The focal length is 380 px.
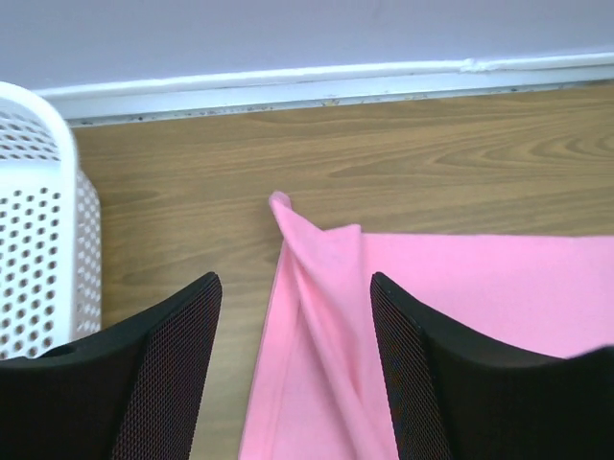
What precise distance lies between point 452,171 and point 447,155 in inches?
0.61

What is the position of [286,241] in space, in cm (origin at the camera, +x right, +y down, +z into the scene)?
(-1.9, 0.5, 30.9)

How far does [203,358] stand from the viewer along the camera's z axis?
0.126 m

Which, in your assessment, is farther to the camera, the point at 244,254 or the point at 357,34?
the point at 357,34

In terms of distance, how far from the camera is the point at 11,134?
283 millimetres

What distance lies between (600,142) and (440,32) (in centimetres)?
18.4

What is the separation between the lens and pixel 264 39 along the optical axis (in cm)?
32.7

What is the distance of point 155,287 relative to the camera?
0.302m

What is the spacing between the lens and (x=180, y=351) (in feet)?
0.341

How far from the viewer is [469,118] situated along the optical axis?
1.162ft

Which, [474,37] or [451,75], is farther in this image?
[451,75]

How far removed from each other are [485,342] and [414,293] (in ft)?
0.767

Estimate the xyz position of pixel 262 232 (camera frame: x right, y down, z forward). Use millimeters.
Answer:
(-40, -3, 317)

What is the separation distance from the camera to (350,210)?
12.80 inches

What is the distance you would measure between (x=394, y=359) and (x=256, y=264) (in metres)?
0.211

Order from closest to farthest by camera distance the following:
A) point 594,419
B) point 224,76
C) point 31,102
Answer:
1. point 594,419
2. point 31,102
3. point 224,76

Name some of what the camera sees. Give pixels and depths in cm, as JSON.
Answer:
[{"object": "white perforated plastic basket", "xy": [38, 240], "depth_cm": 30.3}]

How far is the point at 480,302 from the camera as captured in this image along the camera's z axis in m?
0.307
